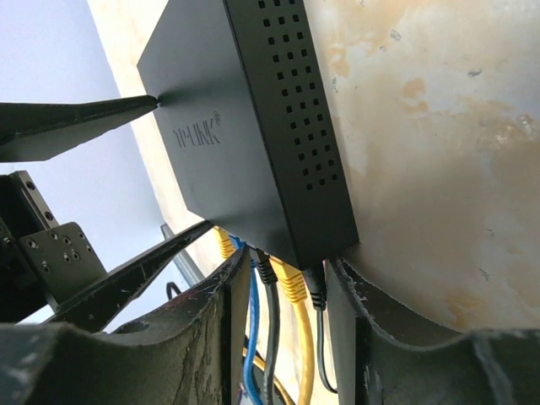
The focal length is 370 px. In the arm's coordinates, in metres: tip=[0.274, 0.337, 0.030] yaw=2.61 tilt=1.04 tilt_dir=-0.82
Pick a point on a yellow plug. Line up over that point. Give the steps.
Yellow plug: pixel (294, 283)
Spot straight below the gripper: (287, 255)
Offset right in the image ≈ -0.005 m
Offset up in the image ≈ -0.026 m
Image right, in the arm's axes = (cos(yaw), sin(yaw)) = (cos(2.61), sin(2.61)) = (-0.862, 0.507)
Image up, in the arm's axes = (-sin(yaw), cos(yaw)) = (-0.507, -0.862)
Move = offset right × image right + offset up × image up = -0.005 × (-0.862, 0.507) + (-0.026) × (-0.507, -0.862) = (0.017, 0.020) m
New position = tip + move = (0.274, 0.337) + (0.017, 0.020) = (0.291, 0.357) m
Length of the move = √(0.017² + 0.020²) = 0.026 m
Lined up before moving (within 0.02 m)? 0.026 ≥ 0.02, so no
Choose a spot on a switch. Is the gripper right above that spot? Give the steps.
Switch: pixel (235, 152)
Spot straight below the gripper: (287, 255)
Offset right in the image ≈ -0.019 m
Offset up in the image ≈ 0.041 m
Image right, in the arm's axes = (cos(yaw), sin(yaw)) = (cos(2.61), sin(2.61)) = (-0.862, 0.507)
Image up, in the arm's axes = (-sin(yaw), cos(yaw)) = (-0.507, -0.862)
Move = offset right × image right + offset up × image up = -0.019 × (-0.862, 0.507) + 0.041 × (-0.507, -0.862) = (-0.004, -0.045) m
New position = tip + move = (0.274, 0.337) + (-0.004, -0.045) = (0.270, 0.292) m
Length of the move = √((-0.004)² + (-0.045)²) = 0.045 m
Lined up (within 0.02 m)? 0.045 ≥ 0.02, so no
